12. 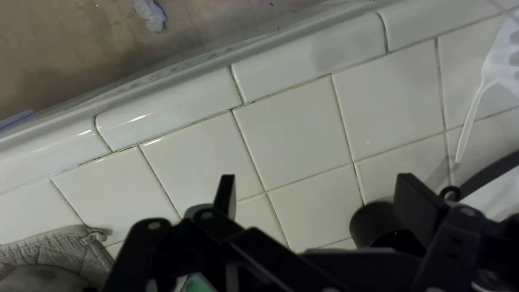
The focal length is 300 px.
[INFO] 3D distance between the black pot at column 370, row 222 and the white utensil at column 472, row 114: 17.5 cm.
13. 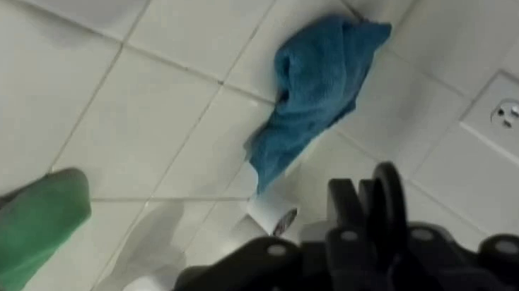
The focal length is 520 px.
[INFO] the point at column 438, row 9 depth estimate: 62.3 cm.
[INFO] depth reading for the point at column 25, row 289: 36.3 cm.
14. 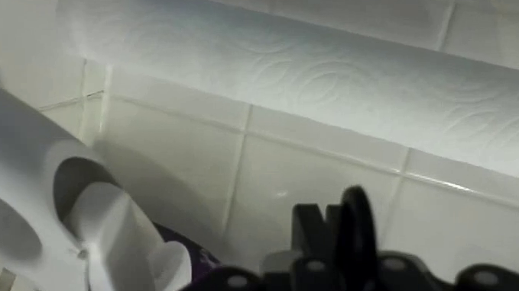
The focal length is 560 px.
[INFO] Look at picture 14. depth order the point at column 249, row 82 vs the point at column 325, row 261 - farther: The point at column 249, row 82.
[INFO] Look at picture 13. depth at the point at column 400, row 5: 58.5 cm.
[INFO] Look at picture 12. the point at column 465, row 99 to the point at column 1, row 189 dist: 55.0 cm.
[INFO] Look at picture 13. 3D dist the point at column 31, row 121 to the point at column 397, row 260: 22.1 cm.
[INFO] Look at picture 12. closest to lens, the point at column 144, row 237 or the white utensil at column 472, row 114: The point at column 144, row 237.
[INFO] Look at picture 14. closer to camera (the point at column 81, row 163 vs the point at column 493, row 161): The point at column 81, row 163.
